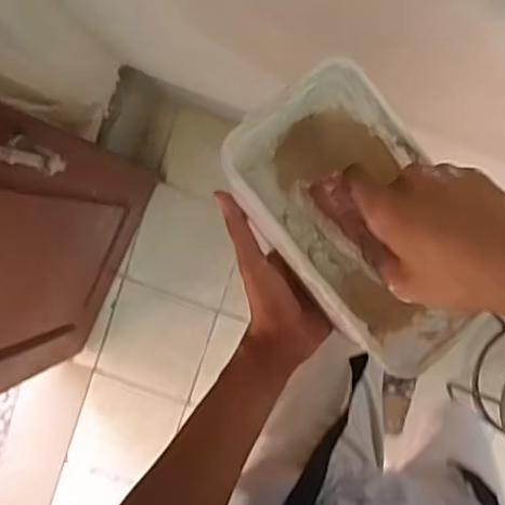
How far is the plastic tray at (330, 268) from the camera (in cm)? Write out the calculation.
Endpoints: (271, 101), (451, 346)
Real size: about 22.2 cm
Size in the image = sqrt((451 - 271)^2 + (346 - 101)^2) = 304 px
Focal length: about 630 px
Distance = focal length * real size / size in the image = 630 * 22.2 / 304 = 46.0 cm
